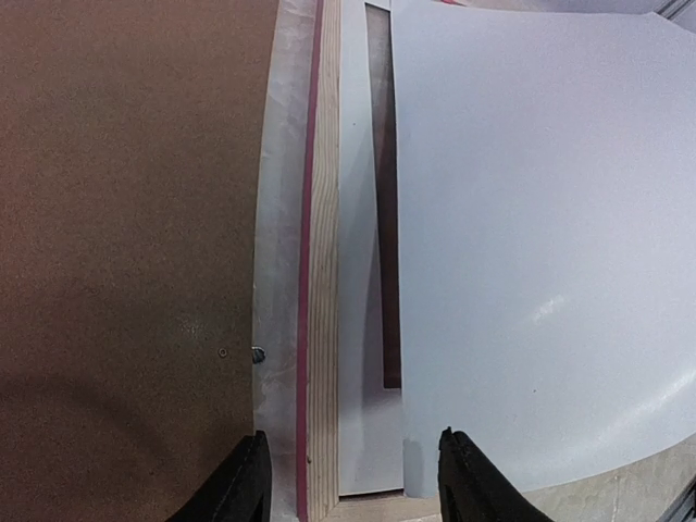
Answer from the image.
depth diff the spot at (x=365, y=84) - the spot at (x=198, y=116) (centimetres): 4.7
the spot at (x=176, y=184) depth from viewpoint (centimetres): 18.1
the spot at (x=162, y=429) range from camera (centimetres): 14.3
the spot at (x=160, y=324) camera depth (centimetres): 15.8
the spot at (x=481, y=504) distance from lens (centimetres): 6.3
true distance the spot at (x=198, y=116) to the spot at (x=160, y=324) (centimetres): 11.7
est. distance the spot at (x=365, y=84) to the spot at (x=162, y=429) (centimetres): 23.8
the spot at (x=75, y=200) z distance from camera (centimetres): 15.8
